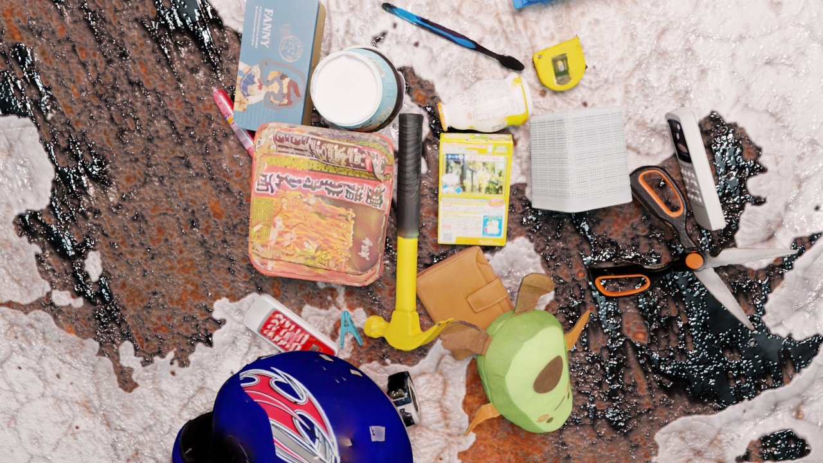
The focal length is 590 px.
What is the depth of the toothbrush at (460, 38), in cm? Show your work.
Edges: (382, 5), (524, 68)
True size parallel to the image plane ≈ 18.9 cm
Apparent size = √((524 − 382)² + (68 − 5)²) = 155 px
Distance from the camera = focal length × true size ÷ apparent size = 590 × 18.9 ÷ 155 = 71.9 cm
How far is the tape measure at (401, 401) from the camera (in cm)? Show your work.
Edges: (396, 372), (409, 426)
True size parallel to the image plane ≈ 7.5 cm
Apparent size = √((409 − 396)² + (426 − 372)²) = 56 px
Distance from the camera = focal length × true size ÷ apparent size = 590 × 7.5 ÷ 56 = 79.0 cm
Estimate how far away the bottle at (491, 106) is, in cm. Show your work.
Edges: (440, 118), (531, 96)
True size parallel to the image plane ≈ 11.2 cm
Apparent size = √((531 − 440)² + (118 − 96)²) = 94 px
Distance from the camera = focal length × true size ÷ apparent size = 590 × 11.2 ÷ 94 = 70.3 cm
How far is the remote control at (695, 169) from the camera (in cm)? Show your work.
Edges: (678, 108), (712, 230)
True size parallel to the image plane ≈ 15.1 cm
Apparent size = √((712 − 678)² + (230 − 108)²) = 127 px
Distance from the camera = focal length × true size ÷ apparent size = 590 × 15.1 ÷ 127 = 70.1 cm
